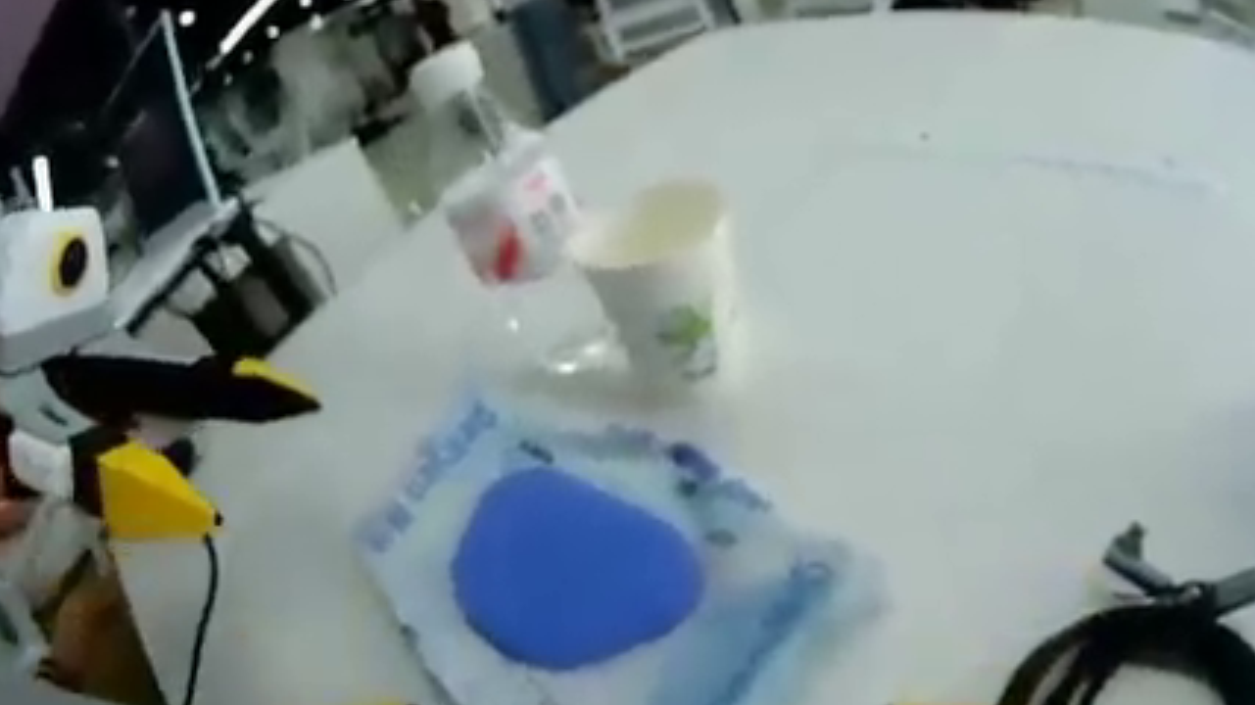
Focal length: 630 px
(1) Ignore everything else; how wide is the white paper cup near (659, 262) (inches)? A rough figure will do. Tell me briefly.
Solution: The real width of the white paper cup near (659, 262) is roughly 2 in.
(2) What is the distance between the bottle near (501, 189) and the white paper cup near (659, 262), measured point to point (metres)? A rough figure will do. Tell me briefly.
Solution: The distance from the bottle near (501, 189) to the white paper cup near (659, 262) is 0.09 m.
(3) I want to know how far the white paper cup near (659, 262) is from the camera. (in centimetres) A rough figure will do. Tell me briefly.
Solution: The white paper cup near (659, 262) lies at roughly 22 cm from the camera.
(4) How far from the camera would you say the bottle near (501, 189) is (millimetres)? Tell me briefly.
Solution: The distance between the lens and the bottle near (501, 189) is 256 mm.
